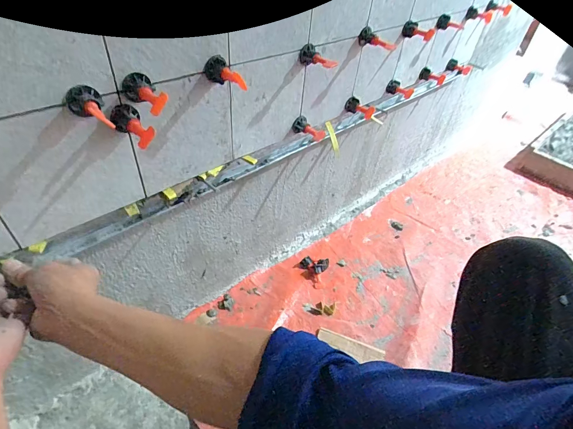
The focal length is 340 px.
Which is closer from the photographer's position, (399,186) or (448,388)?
(448,388)

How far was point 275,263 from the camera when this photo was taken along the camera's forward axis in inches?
34.64

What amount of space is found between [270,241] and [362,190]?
0.394m

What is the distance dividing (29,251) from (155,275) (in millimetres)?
229

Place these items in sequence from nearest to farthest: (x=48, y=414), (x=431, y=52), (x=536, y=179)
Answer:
(x=48, y=414) < (x=431, y=52) < (x=536, y=179)

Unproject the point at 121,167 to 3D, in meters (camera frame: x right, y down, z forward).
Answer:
(-0.207, -0.059, 0.422)

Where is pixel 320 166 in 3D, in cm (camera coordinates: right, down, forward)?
(8.1, -11.4, 80.8)

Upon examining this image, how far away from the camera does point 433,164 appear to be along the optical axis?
1.303m

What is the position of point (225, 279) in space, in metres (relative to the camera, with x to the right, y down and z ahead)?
(-0.141, 0.150, 0.778)

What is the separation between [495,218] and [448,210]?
173 millimetres

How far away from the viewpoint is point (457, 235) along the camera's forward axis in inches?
40.41

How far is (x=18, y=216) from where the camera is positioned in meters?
0.366

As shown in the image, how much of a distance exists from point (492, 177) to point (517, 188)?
9.4 cm

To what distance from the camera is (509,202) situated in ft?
3.812

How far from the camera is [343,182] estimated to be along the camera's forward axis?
3.076 ft

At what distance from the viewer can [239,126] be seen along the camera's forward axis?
523 millimetres

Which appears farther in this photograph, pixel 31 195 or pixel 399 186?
pixel 399 186

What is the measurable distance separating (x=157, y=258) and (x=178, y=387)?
33.9 centimetres

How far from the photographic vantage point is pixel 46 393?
573 mm

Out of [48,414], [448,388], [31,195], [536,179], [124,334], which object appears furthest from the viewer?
[536,179]

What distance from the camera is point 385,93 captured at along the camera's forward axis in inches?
31.34

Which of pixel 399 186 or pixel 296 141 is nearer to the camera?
pixel 296 141

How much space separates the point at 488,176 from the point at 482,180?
0.034 meters
